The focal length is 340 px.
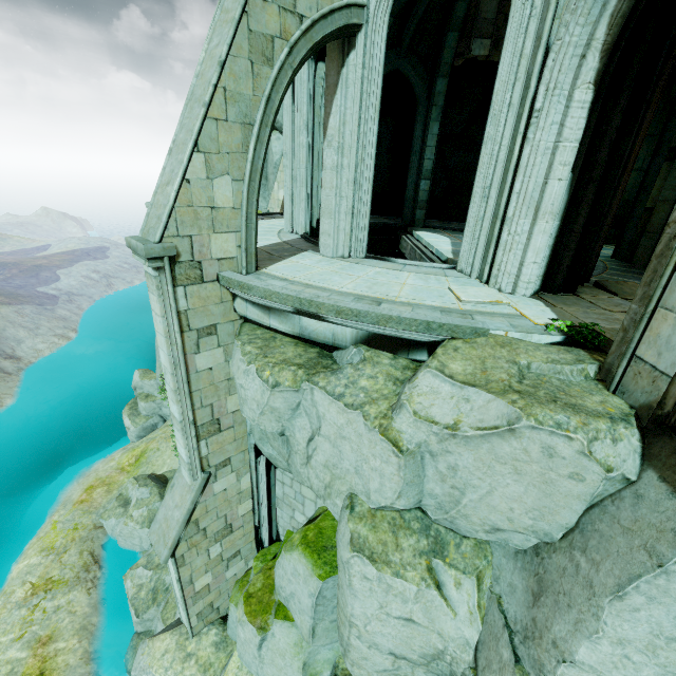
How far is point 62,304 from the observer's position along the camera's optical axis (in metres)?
40.7

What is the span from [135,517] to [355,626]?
16.1 metres

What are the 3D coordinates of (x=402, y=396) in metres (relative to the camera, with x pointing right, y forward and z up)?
(0.75, 3.92, -0.68)

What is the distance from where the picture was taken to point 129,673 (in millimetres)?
12352

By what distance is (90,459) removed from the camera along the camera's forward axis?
21.5m

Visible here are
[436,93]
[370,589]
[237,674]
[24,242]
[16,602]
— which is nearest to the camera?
[370,589]

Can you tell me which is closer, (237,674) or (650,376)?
(650,376)

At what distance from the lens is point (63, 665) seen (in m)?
12.1

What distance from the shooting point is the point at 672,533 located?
240 cm

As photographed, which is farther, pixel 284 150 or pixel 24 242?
pixel 24 242

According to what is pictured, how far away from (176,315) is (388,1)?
684 cm

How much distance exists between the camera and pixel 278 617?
22.2 feet

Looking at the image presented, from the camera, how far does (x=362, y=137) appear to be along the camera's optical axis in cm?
705

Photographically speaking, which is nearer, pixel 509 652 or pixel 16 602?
pixel 509 652

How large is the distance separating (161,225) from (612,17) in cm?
665

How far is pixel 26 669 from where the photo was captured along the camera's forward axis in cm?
1202

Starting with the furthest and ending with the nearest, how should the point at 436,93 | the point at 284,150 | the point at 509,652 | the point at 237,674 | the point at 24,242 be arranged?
the point at 24,242 → the point at 436,93 → the point at 284,150 → the point at 237,674 → the point at 509,652

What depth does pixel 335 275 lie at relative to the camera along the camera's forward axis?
6.62 m

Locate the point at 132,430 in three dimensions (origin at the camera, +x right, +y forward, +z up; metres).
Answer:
(-13.20, 21.72, -5.94)

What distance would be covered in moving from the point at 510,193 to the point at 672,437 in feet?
15.2

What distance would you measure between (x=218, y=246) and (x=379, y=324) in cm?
319

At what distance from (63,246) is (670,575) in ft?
254

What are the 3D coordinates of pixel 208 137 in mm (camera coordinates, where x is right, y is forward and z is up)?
(-1959, 5117, 3030)
